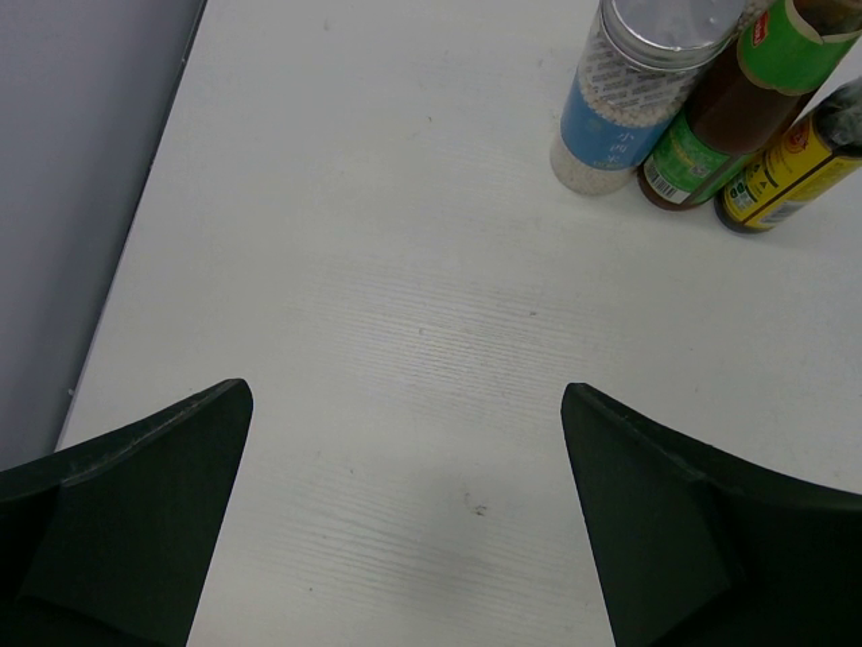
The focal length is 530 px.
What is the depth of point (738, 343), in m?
0.33
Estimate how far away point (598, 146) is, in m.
0.29
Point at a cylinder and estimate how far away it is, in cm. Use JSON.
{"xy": [626, 81], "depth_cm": 23.6}
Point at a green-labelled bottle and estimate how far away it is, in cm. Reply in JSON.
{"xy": [721, 121], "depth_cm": 25.6}
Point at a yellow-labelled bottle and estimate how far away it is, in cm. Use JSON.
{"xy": [795, 169], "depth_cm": 27.1}
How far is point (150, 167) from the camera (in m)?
0.39
